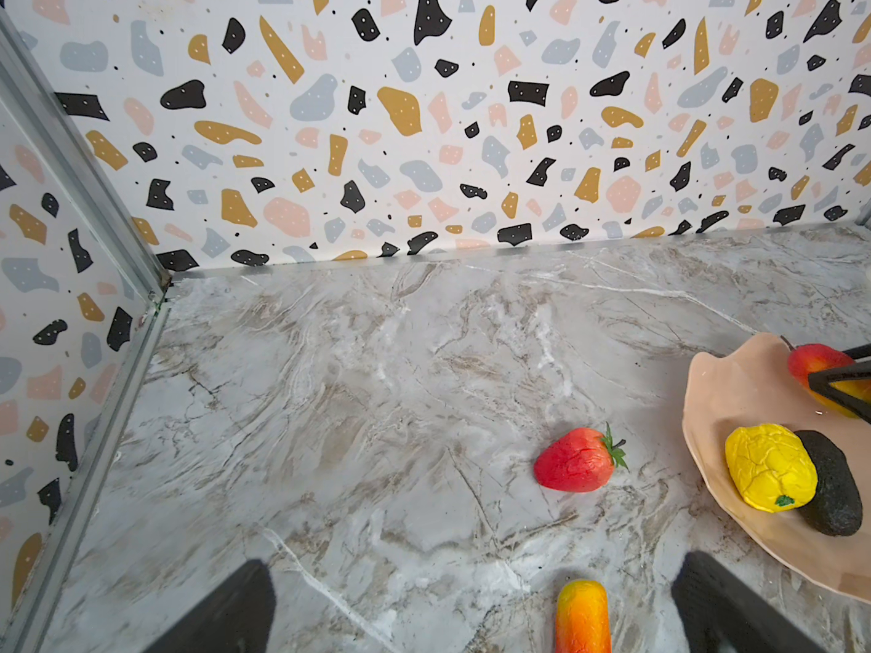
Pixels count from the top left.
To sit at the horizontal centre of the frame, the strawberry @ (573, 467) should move left.
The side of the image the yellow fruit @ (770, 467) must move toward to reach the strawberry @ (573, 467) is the left.
